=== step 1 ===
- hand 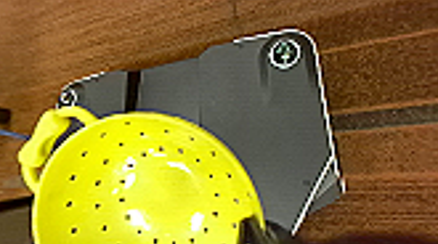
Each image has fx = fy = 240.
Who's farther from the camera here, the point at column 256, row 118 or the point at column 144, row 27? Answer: the point at column 144, row 27
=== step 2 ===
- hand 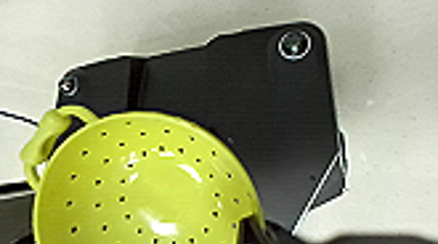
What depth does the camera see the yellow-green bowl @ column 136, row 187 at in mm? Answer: 152 mm
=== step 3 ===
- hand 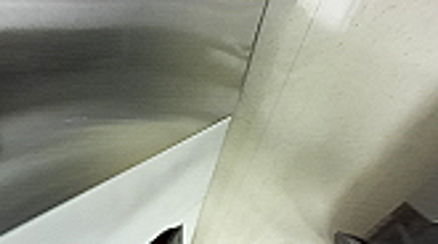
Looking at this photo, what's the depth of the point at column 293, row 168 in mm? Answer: 854 mm
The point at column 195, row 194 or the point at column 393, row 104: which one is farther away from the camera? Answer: the point at column 195, row 194
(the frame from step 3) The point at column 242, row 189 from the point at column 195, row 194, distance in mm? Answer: 219 mm
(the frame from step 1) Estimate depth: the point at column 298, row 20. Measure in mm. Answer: 510 mm
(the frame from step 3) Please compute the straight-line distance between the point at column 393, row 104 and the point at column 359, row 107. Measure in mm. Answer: 78 mm
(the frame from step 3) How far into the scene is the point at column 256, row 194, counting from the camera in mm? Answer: 1036 mm
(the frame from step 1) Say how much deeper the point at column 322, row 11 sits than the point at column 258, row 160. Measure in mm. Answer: 89 mm
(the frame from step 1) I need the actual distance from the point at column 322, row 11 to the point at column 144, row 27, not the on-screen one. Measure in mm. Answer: 562 mm
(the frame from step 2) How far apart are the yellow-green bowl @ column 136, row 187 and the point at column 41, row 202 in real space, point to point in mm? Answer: 49 mm
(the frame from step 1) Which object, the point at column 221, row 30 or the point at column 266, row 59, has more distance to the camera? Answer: the point at column 221, row 30
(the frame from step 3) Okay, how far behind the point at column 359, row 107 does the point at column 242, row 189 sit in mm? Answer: 433 mm
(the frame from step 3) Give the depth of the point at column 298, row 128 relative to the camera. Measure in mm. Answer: 788 mm
